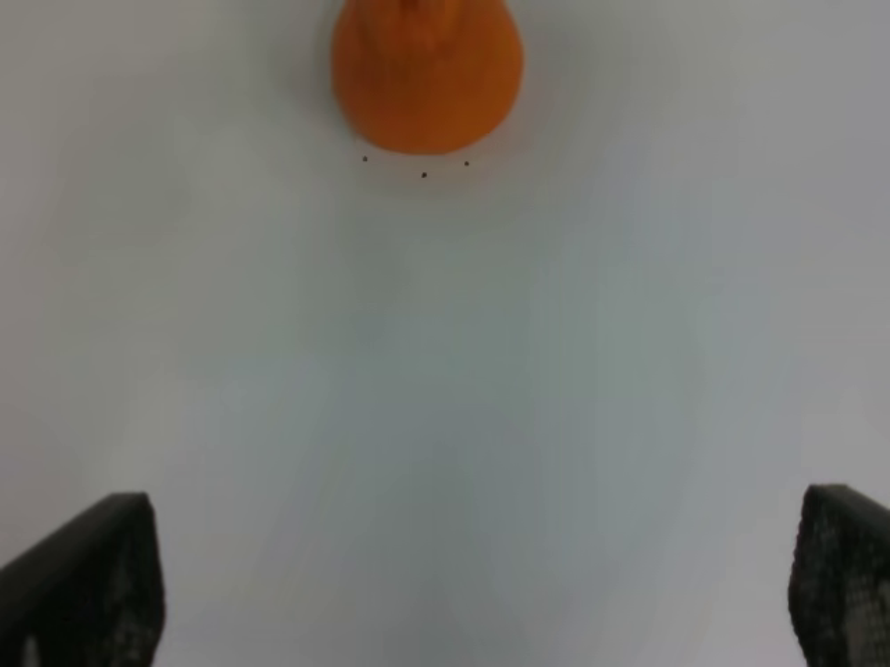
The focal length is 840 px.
As seen by the hand camera, should the hand move up or down to line up on the orange at pixel 424,70? -> up
what's the forward distance to the orange at pixel 424,70 from the fingertips along the gripper's axis
Answer in mm. Just the number. -> 265
how much to nudge the hand left or right for the orange at pixel 424,70
Answer in mm. -> left 4
